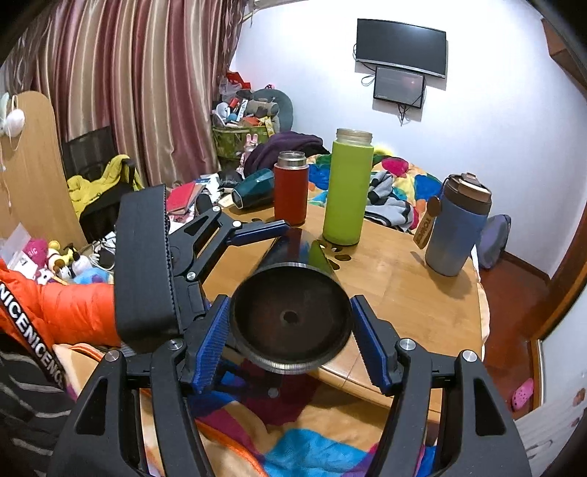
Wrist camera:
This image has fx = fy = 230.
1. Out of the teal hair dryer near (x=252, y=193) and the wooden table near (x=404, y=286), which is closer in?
The wooden table.
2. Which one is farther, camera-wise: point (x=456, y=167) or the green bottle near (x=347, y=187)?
Point (x=456, y=167).
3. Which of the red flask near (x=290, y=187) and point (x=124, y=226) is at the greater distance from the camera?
The red flask near (x=290, y=187).
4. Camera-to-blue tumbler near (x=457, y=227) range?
0.255 metres.
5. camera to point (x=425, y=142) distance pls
1.456 metres.
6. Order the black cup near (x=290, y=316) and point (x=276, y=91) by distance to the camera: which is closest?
The black cup near (x=290, y=316).
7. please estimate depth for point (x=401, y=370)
0.063 metres.
